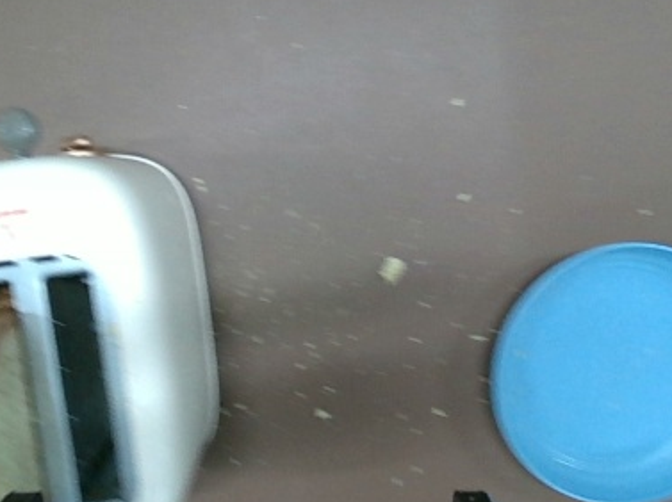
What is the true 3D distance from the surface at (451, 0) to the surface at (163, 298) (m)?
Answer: Around 0.307 m.
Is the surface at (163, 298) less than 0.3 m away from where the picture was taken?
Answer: No.
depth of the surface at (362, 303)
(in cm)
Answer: Around 52.7 cm.
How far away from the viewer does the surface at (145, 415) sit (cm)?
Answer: Around 36.0 cm.
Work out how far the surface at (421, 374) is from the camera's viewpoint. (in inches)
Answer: Around 21.1 in.
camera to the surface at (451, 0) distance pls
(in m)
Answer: Around 0.508 m.
